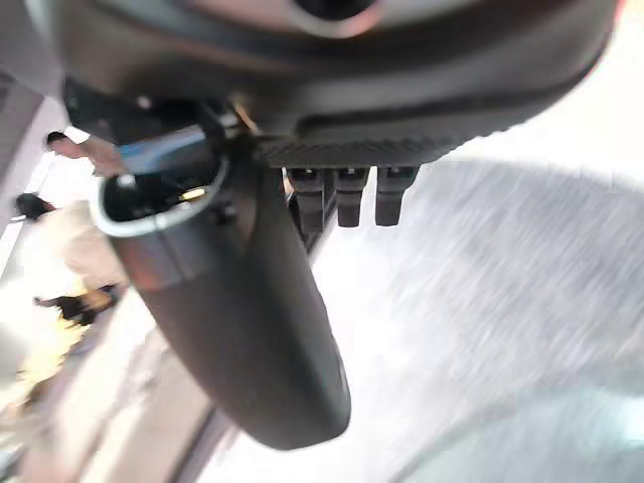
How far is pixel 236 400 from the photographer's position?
0.083 meters

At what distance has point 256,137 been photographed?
0.064m

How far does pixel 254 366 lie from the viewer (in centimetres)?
7.8

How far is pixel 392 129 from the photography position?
0.063 metres

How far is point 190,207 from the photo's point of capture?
5.9 cm

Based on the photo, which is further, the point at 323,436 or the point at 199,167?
the point at 323,436

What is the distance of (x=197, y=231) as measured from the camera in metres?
0.061

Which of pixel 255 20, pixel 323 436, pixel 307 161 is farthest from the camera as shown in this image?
pixel 323 436

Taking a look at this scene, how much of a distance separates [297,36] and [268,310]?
0.056 m

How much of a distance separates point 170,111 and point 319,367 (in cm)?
7.4

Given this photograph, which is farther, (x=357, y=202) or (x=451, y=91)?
(x=357, y=202)

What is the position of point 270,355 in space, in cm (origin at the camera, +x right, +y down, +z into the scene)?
(-1.3, 2.7, 7.9)

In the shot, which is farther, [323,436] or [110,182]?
[323,436]

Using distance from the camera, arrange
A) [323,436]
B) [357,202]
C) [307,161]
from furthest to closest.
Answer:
[357,202] → [323,436] → [307,161]

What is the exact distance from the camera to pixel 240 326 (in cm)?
7.3

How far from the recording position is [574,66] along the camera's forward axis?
0.056m

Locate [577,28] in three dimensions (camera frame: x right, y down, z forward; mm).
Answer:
(44, -38, 51)

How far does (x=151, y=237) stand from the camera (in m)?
0.061

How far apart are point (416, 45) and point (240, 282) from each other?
0.183 feet

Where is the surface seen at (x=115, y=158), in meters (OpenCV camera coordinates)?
(-0.044, -0.020, 0.066)

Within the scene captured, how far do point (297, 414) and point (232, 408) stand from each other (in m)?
0.018

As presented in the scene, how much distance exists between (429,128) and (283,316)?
5.5cm
